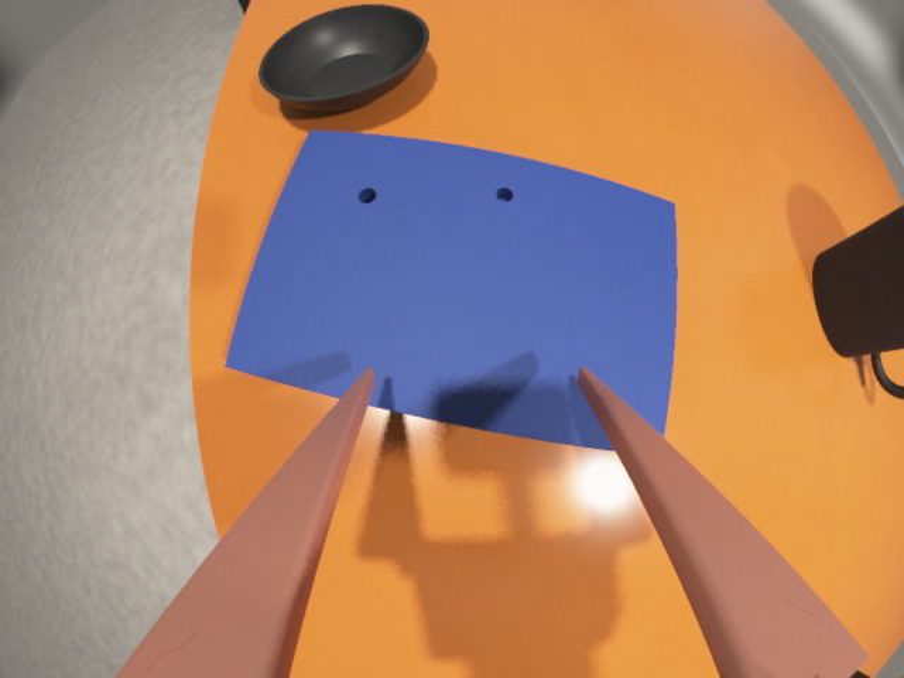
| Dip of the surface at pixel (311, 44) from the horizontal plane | 54° |
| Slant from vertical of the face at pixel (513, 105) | 90° |
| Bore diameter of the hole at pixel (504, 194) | 0.8 centimetres |
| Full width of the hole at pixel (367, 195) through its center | 0.9 centimetres |
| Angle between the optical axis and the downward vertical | 10° |
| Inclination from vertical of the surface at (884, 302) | 2° |
